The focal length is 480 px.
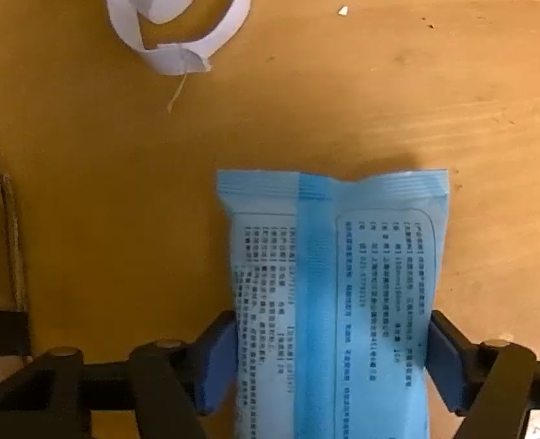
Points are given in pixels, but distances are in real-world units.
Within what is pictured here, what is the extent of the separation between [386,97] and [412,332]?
8.8cm

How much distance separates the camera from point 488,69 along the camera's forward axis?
165mm

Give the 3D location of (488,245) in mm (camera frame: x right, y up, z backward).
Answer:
(79, -10, -161)

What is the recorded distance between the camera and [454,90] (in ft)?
0.545

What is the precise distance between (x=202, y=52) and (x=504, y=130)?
0.384 feet

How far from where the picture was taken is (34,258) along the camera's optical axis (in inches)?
7.20

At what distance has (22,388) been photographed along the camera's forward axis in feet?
0.258

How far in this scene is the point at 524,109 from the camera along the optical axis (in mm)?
162

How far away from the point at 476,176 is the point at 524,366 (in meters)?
0.100

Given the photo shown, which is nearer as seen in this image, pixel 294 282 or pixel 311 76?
pixel 294 282

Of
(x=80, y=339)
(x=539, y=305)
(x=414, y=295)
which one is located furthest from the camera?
(x=80, y=339)

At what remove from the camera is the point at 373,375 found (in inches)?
4.86

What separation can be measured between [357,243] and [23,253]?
14.0cm

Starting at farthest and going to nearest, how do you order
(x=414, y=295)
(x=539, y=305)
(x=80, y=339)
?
(x=80, y=339)
(x=539, y=305)
(x=414, y=295)

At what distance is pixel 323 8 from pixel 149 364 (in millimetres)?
146

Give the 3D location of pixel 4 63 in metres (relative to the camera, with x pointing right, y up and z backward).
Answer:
(-0.126, 0.070, -0.192)

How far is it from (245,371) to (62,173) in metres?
0.113

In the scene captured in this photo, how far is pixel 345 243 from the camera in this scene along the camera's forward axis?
130 millimetres

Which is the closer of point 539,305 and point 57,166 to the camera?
point 539,305

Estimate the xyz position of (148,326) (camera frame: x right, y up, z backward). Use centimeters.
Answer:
(-4.7, -4.0, -17.5)

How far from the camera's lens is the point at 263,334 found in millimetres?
128

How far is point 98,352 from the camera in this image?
177 mm

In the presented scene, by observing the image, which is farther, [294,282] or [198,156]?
[198,156]
